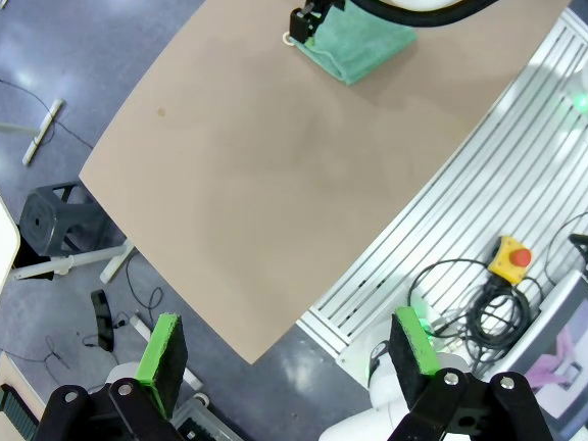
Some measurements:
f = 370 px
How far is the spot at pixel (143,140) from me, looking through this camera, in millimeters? 742
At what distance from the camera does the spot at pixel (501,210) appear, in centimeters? 72.4
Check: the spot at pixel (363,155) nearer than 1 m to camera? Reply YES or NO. YES
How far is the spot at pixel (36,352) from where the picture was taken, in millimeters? 2014
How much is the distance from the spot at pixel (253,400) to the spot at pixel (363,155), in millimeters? 1489
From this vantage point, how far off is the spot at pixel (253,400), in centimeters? 169.0
